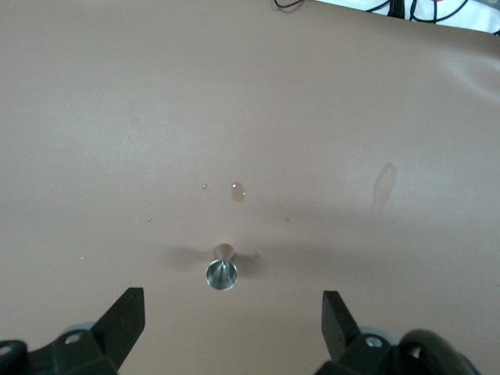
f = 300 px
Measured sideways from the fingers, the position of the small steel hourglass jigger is 0.034 metres left.
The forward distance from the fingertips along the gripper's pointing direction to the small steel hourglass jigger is 0.303 metres.
